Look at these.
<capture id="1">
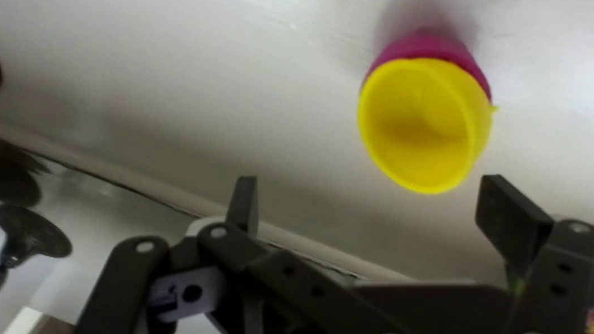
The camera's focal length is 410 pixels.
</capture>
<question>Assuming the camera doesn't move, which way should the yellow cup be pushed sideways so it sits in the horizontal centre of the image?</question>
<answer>left</answer>
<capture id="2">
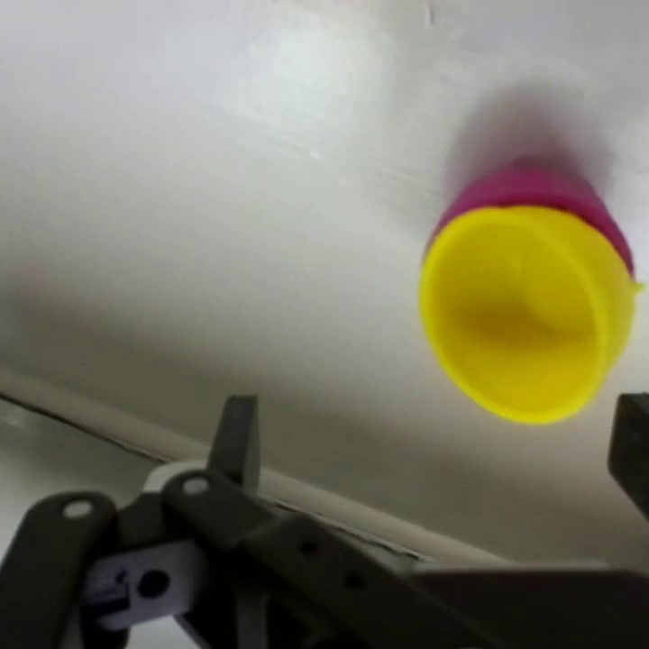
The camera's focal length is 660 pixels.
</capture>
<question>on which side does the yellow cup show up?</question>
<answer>right</answer>
